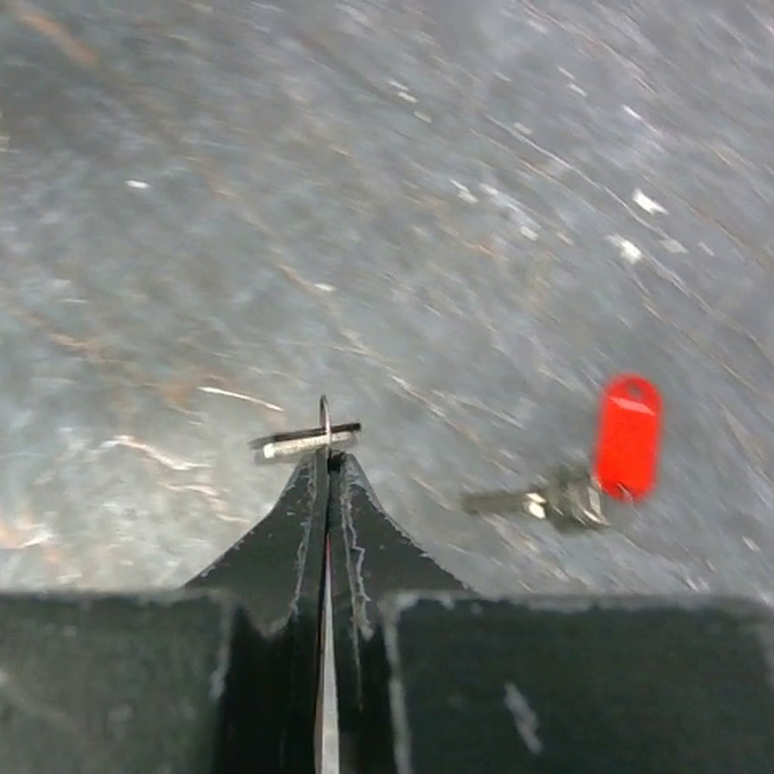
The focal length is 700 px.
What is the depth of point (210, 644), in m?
0.033
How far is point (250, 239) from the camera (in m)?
0.309
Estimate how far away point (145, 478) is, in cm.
28.0
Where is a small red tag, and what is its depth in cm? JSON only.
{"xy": [632, 407], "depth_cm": 26.5}
